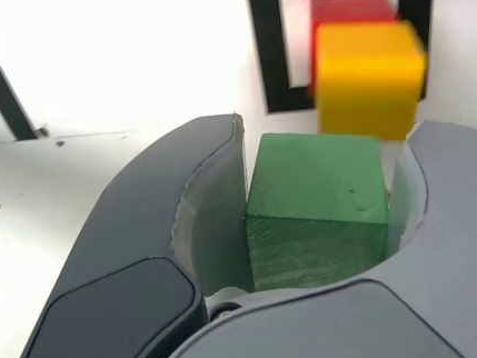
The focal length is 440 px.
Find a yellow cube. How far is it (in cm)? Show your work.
Position in the image: (368, 77)
Opposite edges: (316, 78), (424, 82)
Size in the image = sqrt((424 - 316)^2 + (82 - 78)^2) = 108 px
Physical size: about 4.2 cm
Distance from the camera = focal length * physical size / size in the image = 440 * 4.2 / 108 = 17.1 cm
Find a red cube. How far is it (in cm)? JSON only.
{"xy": [347, 10], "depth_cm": 21.2}
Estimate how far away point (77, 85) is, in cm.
28.5
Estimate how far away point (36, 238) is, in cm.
38.7
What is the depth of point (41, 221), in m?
0.372
